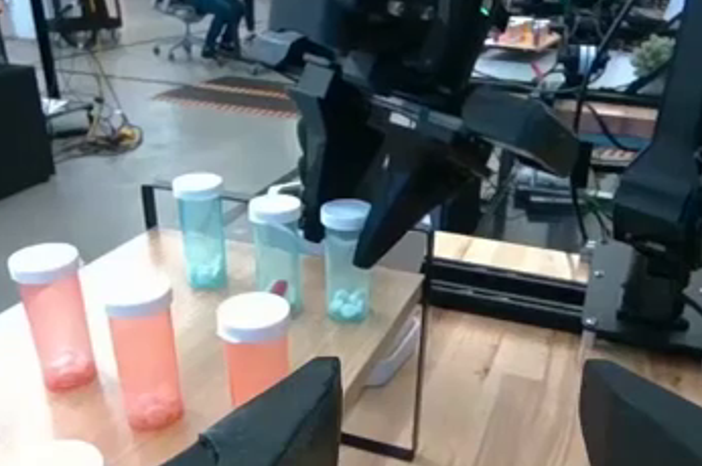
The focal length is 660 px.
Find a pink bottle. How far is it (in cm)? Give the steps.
Position in the image: (41, 264)
Opposite edges: (39, 246), (82, 383)
Size in the image = sqrt((82 - 39)^2 + (383 - 246)^2) = 144 px
Physical size: about 6.3 cm
Depth = focal length * physical size / size in the image = 660 * 6.3 / 144 = 28.9 cm
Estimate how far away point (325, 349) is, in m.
0.33
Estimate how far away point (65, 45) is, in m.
4.96
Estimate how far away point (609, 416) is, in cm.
9.4
